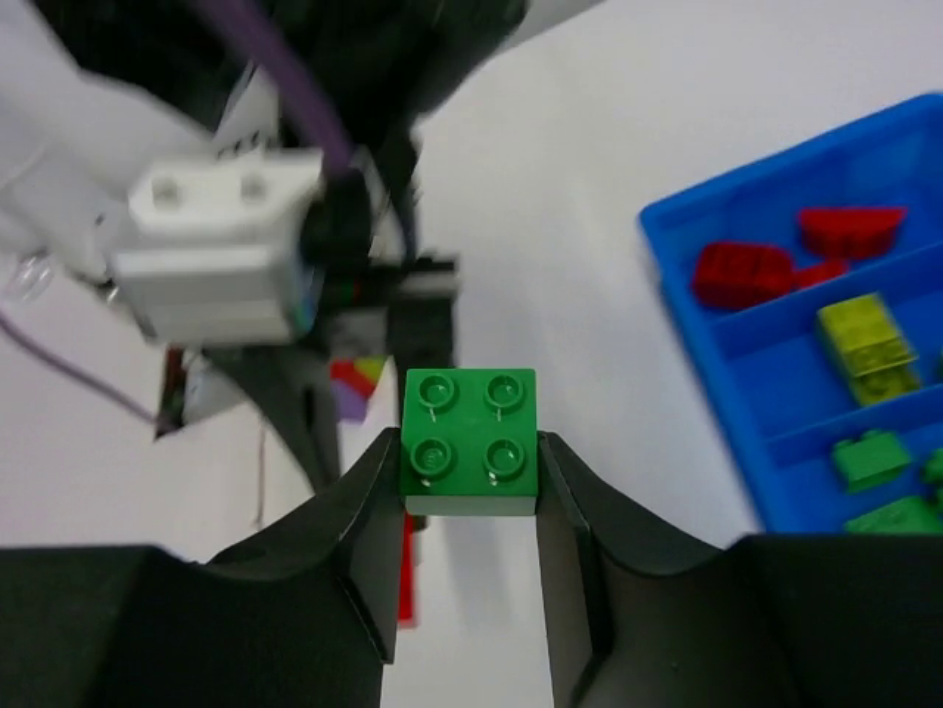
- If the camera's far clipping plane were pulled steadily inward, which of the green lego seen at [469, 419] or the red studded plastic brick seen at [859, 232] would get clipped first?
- The red studded plastic brick.
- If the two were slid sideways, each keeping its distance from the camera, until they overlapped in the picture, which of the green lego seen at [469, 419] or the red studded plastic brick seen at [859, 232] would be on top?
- The green lego.
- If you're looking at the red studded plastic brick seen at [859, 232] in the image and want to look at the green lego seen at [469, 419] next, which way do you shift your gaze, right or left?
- Left.
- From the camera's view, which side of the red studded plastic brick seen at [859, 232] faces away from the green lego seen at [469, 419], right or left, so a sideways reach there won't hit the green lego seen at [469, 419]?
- Right.
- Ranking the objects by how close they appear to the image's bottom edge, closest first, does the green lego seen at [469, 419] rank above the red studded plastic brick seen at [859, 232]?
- Yes.
